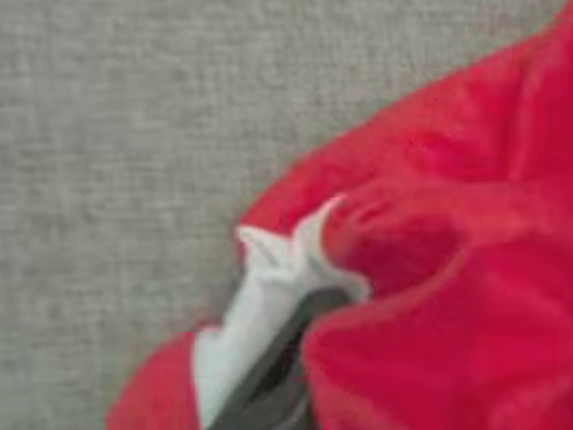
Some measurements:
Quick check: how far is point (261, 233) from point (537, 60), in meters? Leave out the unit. 0.046
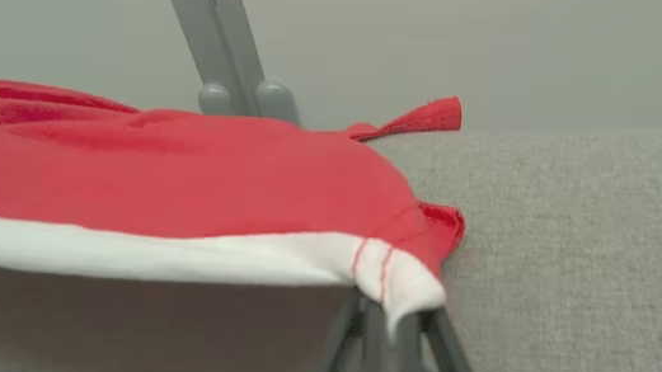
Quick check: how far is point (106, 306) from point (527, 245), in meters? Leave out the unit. 0.156
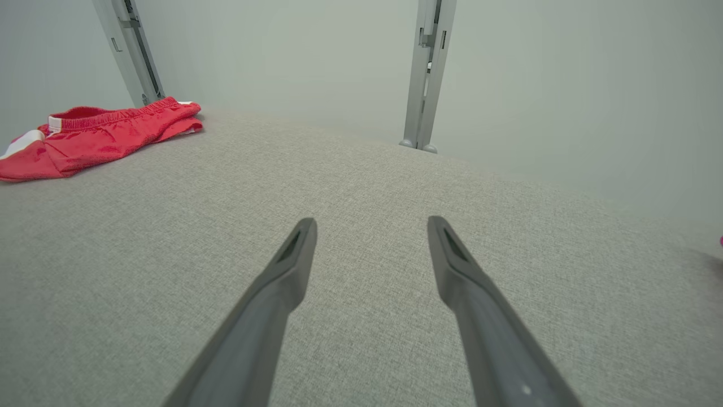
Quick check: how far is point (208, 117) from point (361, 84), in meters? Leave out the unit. 0.405
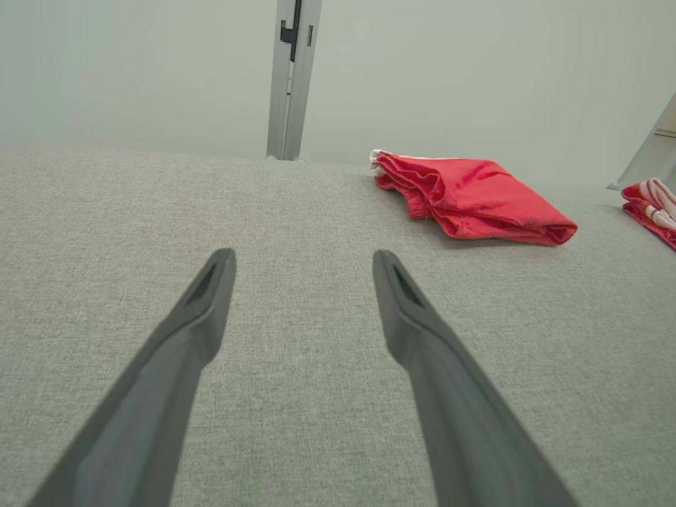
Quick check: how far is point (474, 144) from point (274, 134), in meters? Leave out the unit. 0.488
